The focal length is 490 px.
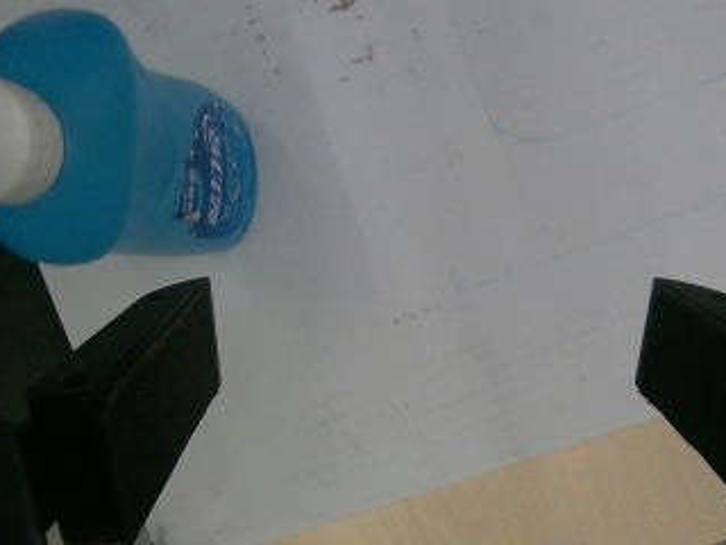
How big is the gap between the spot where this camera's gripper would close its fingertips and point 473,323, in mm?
216

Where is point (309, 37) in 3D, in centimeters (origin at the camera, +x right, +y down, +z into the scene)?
(-3.3, -14.5, 30.4)

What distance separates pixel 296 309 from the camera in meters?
0.321

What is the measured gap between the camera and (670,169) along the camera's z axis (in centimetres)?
30.4

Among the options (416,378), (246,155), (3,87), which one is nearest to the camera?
(3,87)

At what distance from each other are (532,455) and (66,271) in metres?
0.330

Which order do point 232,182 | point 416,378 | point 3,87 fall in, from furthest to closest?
point 416,378, point 232,182, point 3,87

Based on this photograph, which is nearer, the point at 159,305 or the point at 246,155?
the point at 159,305

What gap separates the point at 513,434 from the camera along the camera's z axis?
325 millimetres

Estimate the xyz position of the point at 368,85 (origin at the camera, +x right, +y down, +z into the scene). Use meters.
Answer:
(0.004, -0.116, 0.305)

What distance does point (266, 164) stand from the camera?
0.313 m

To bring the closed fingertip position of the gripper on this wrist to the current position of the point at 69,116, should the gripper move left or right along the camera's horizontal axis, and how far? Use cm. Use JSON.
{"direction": "left", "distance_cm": 9.9}

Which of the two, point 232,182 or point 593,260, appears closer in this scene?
point 232,182

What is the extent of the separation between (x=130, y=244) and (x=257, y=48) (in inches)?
6.97

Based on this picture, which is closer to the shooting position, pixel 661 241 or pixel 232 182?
pixel 232 182

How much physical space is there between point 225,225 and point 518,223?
17.8cm

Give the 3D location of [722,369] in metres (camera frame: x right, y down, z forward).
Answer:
(0.056, 0.015, 0.074)

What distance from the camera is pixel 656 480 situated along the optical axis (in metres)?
0.327

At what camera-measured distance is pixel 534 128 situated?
304 millimetres

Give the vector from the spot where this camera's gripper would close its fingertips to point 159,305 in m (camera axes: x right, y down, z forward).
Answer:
(-0.047, -0.003, -0.027)

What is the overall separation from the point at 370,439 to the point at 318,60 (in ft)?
0.806

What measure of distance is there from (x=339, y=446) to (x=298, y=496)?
0.046 meters

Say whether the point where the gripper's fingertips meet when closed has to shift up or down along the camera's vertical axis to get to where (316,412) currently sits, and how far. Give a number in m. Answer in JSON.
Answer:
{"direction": "down", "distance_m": 0.084}

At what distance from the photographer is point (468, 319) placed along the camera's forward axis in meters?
0.318

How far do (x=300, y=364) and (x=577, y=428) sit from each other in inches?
7.45

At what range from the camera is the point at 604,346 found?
1.039 feet

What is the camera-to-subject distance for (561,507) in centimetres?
33.1
